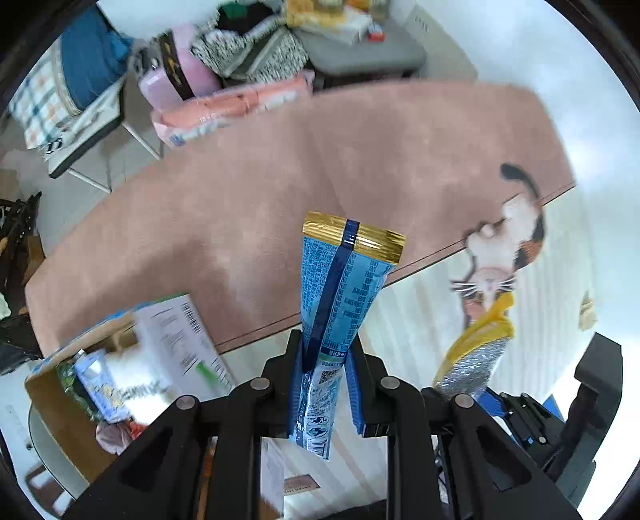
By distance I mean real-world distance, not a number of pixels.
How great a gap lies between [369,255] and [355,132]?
0.228m

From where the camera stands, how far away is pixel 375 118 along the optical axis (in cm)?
24.7

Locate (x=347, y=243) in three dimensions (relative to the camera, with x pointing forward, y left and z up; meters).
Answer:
(0.078, -0.008, 0.009)

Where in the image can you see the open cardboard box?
[60, 396]

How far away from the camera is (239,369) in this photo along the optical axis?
24.5cm

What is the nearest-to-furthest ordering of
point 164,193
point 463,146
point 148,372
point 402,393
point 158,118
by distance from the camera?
point 402,393, point 148,372, point 164,193, point 463,146, point 158,118

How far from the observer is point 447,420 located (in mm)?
60

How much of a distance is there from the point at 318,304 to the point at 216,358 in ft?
0.646

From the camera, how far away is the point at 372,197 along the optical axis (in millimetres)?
252

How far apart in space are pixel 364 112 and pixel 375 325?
0.249 meters

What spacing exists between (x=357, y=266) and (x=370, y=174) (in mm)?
205

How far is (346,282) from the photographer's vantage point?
0.084 meters

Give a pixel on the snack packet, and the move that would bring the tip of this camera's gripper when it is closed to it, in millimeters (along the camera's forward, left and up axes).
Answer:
(343,304), offset (-42, -8, 23)

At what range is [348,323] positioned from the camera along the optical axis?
9.3 cm

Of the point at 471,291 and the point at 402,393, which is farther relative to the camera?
the point at 471,291

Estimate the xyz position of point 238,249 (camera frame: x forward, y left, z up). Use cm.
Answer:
(24.0, 8.5, 2.3)

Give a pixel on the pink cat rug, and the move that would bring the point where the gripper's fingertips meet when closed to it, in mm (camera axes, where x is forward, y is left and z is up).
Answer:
(280, 192), offset (110, 42, 116)

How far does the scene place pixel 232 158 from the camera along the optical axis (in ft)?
0.761

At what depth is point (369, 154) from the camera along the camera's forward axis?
0.816ft
